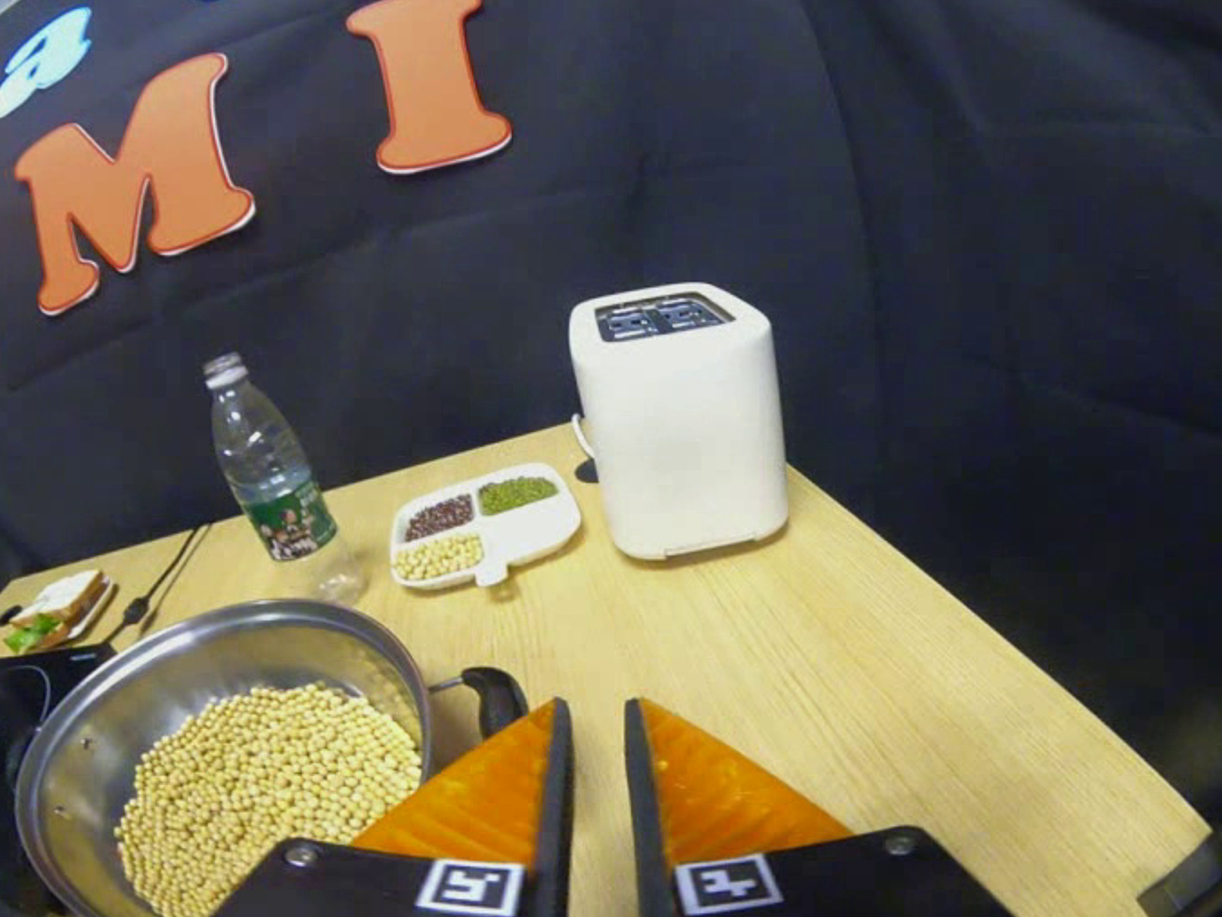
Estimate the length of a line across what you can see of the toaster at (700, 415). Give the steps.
Physical size ≈ 11.3 cm
Edge pixels: (584, 436), (780, 402)
Size in the image = √((780 − 584)² + (436 − 402)²) = 199 px
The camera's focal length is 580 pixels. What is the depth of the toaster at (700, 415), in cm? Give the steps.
Depth = focal length × physical size ÷ size in the image = 580 × 11.3 ÷ 199 = 32.9 cm
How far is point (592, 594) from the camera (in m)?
0.35
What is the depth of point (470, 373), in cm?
66.9
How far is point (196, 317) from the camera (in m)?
0.56
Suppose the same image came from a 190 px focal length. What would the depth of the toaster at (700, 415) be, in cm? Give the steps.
Depth = focal length × physical size ÷ size in the image = 190 × 11.3 ÷ 199 = 10.8 cm
